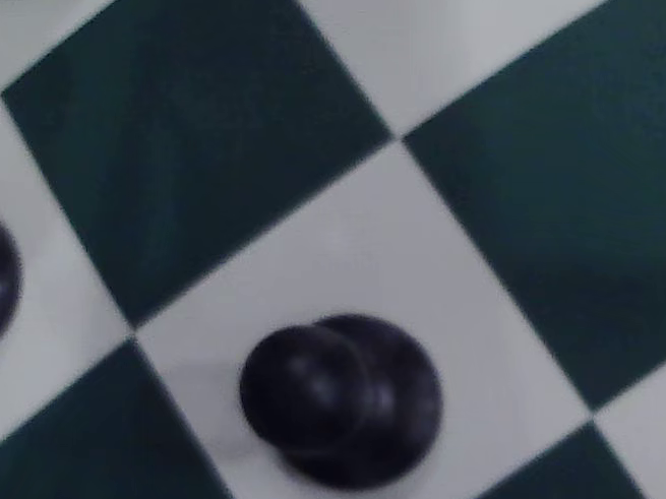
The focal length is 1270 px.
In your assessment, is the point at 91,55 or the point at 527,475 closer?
the point at 527,475

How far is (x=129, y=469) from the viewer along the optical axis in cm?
14.2

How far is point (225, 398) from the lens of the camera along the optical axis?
14.0 centimetres

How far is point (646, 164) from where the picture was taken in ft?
0.44

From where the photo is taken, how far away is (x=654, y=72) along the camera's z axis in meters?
0.14

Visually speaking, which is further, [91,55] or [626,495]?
[91,55]

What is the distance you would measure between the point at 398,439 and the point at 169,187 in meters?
0.04

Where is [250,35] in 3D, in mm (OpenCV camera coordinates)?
(-10, -26, 147)

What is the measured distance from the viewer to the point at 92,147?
0.15 m

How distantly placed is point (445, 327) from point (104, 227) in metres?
0.04

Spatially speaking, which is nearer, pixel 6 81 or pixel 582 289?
pixel 582 289

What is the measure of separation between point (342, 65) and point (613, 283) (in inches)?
1.57

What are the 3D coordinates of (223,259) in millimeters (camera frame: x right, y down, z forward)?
(-13, 1, 143)

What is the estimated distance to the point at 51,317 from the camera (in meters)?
0.15

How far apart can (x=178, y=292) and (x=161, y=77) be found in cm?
2.6

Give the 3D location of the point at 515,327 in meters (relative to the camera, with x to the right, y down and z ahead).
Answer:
(0.019, 0.008, 0.134)

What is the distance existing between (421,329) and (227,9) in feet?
0.15

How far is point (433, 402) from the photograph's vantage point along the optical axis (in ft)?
0.43

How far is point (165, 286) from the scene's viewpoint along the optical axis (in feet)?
0.47

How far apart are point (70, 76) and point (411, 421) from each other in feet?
0.20

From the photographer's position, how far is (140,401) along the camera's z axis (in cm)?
14.3
